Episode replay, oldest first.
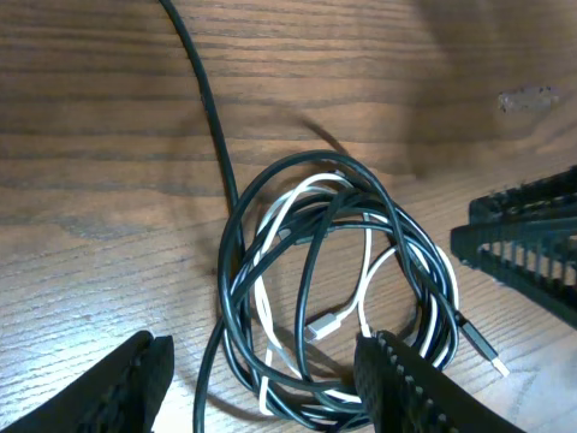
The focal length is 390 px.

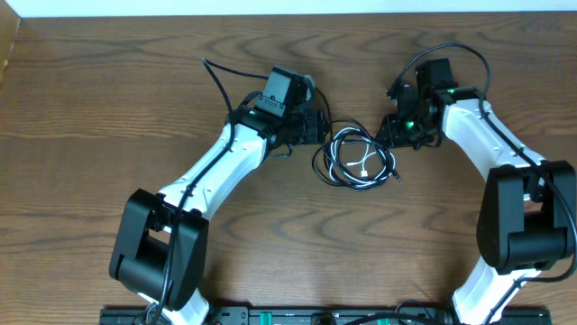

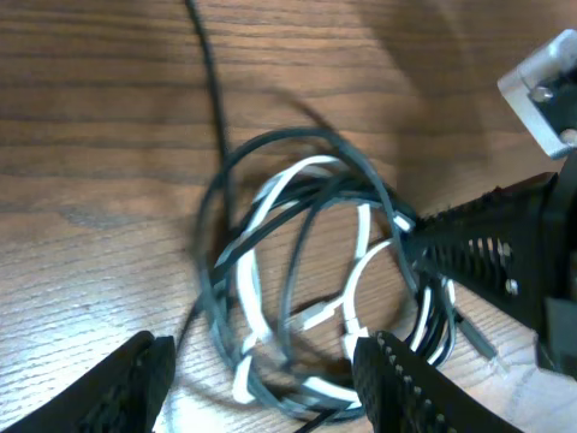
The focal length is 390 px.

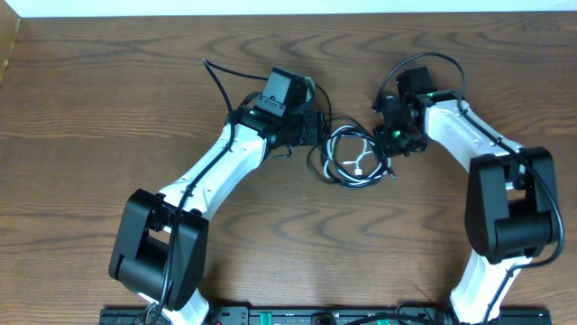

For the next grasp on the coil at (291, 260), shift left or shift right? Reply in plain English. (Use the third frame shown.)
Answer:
To bring the tool in line with the coil at (291, 260), nudge it right.
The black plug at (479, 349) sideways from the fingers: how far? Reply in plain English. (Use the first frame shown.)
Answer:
Measured sideways from the fingers, the position of the black plug at (479, 349) is 16 centimeters to the right.
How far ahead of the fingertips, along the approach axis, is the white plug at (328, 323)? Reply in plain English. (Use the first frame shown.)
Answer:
Along where the gripper points, the separation between its tips and the white plug at (328, 323) is 10 centimeters.
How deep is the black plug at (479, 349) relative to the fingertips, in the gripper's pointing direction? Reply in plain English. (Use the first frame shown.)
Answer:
The forward distance from the fingertips along the gripper's pointing direction to the black plug at (479, 349) is 15 centimeters.
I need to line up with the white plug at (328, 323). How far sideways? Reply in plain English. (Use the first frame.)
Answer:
Compared with the fingertips, the white plug at (328, 323) sits off to the side by 4 centimeters to the right.
